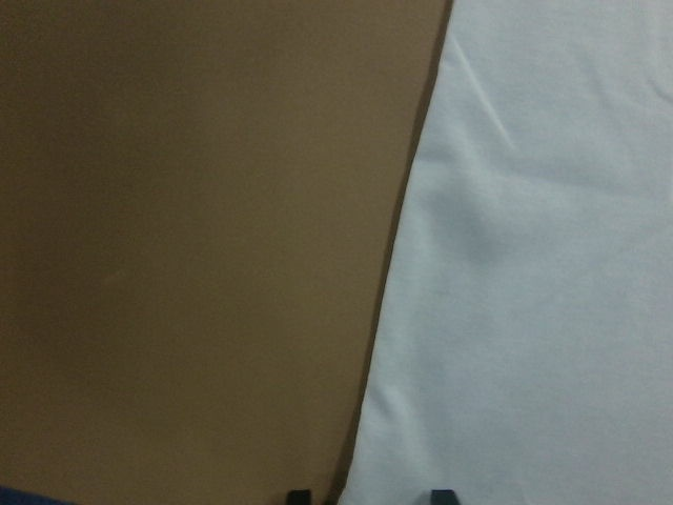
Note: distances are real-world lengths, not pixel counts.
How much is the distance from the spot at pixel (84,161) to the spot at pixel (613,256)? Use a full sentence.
As the crow flies, the spot at pixel (84,161) to the spot at pixel (613,256) is 173 millimetres.

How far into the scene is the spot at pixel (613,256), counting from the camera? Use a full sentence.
The camera is separated from the spot at pixel (613,256) by 157 millimetres.

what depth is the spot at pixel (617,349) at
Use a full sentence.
The camera sees the spot at pixel (617,349) at a depth of 156 millimetres.

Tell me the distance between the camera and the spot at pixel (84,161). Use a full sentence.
From the viewpoint of this photo, the spot at pixel (84,161) is 157 millimetres away.

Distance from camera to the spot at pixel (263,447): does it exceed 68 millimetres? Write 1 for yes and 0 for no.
1

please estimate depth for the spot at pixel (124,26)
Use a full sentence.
The depth of the spot at pixel (124,26) is 159 millimetres.

